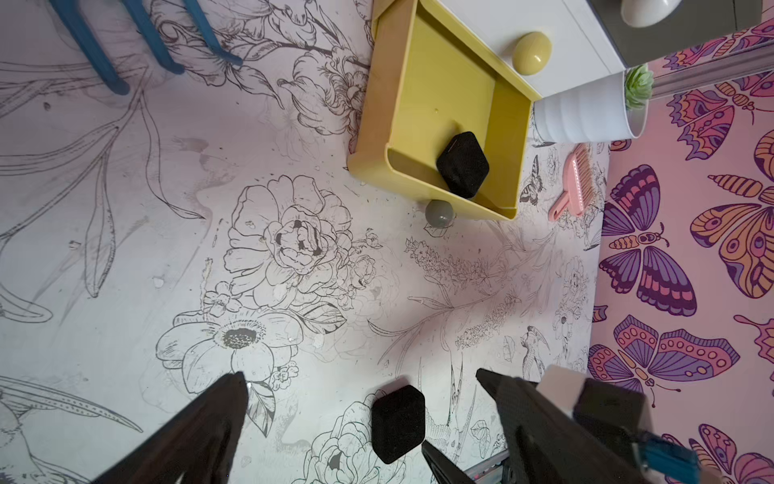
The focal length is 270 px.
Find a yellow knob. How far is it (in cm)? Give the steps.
Location: (533, 46)
Endpoints: (514, 47), (548, 59)
Span in the image = sqrt((548 - 514)^2 + (59 - 47)^2) = 36 px
Real span ≈ 2.8 cm
Distance = focal length * real span / span in the image = 270 * 2.8 / 36 = 21.0 cm
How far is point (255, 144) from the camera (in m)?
0.209
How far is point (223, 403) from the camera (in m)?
0.083
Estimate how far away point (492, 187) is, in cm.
32.6
